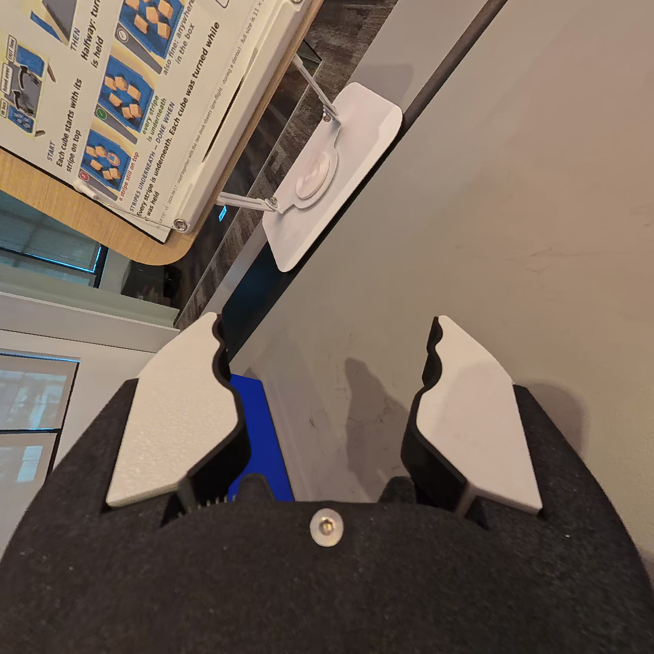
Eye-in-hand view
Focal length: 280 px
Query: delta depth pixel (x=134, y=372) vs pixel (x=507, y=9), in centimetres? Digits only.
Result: 273.4
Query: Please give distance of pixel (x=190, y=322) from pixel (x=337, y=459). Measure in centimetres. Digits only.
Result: 311.5
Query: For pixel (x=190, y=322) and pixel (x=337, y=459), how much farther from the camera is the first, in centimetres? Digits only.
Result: 275.7
